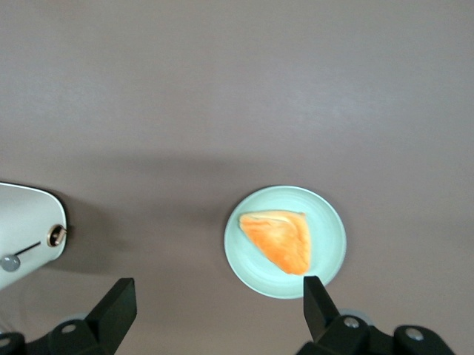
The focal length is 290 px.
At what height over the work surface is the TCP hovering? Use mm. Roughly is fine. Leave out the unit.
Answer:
339
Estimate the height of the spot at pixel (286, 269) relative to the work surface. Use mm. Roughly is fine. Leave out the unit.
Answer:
31
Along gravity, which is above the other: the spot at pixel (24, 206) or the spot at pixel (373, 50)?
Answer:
spot at pixel (24, 206)
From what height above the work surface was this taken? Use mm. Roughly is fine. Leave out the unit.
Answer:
482
